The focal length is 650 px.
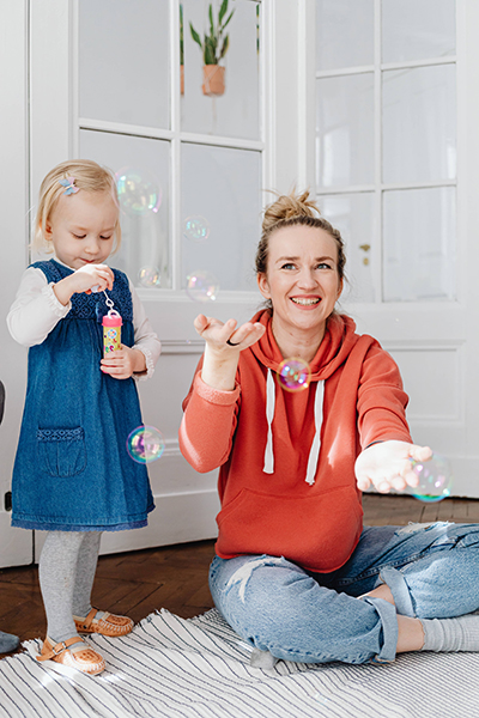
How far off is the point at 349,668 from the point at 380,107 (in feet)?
7.51

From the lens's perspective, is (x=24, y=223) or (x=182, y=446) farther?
(x=24, y=223)

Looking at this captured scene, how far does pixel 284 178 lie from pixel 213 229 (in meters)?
0.33

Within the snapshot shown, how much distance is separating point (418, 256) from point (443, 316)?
1.00 feet

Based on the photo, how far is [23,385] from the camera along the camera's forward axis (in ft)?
5.85

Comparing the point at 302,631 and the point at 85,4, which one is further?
the point at 85,4

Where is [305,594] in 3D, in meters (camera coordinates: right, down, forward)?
(0.12, 0.41, 1.13)

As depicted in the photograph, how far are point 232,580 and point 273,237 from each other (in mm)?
695

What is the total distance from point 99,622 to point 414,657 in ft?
2.10

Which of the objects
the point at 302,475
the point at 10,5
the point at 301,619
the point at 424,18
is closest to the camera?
the point at 301,619

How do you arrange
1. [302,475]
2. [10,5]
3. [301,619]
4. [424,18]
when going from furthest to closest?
[424,18], [10,5], [302,475], [301,619]

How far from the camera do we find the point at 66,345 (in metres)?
1.29

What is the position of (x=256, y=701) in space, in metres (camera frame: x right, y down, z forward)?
(0.03, 0.56, 1.05)

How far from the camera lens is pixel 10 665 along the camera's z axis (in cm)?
119

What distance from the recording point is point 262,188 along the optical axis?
2.15 meters

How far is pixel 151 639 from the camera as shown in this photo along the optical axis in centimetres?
132

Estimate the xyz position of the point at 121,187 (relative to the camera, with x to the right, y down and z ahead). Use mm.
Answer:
(-267, -390, 1463)

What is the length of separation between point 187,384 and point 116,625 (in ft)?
2.69

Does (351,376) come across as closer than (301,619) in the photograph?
No

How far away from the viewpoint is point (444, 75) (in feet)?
8.81

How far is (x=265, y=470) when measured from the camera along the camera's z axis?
129 cm

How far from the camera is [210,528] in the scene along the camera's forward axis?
2039mm

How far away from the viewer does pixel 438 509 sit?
2.41 metres
